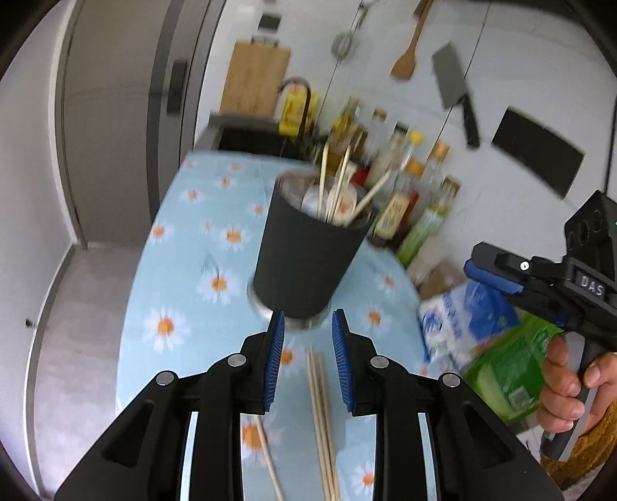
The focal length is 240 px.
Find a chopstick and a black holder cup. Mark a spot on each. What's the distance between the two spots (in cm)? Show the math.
Chopstick: at (324, 162), depth ≈ 26.8 cm
Black holder cup: at (305, 258), depth ≈ 22.4 cm
Offset across the image ≈ 11.6 cm
Depth offset = 26.8 - 22.4 = 4.4 cm
Straight-line distance = √(offset across the image² + depth offset²) = √(11.6² + 4.4²) = 12.4 cm
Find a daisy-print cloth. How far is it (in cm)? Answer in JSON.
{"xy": [189, 313], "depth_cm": 26.5}
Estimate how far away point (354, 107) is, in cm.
59.9
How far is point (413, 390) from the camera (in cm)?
6.5
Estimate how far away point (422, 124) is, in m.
0.467
